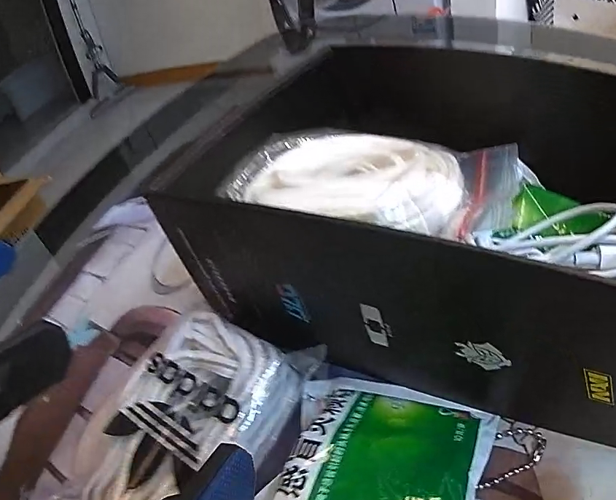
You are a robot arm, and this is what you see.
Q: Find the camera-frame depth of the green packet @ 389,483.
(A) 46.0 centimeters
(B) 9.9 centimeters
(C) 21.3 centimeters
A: (B)
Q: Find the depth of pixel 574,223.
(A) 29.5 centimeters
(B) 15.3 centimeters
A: (B)
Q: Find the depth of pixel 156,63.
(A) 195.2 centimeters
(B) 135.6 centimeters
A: (A)
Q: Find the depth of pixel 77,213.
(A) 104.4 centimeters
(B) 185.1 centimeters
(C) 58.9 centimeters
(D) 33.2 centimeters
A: (D)
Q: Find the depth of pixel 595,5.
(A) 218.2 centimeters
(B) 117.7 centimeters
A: (B)
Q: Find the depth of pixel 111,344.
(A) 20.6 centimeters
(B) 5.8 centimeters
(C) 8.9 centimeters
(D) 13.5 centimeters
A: (A)
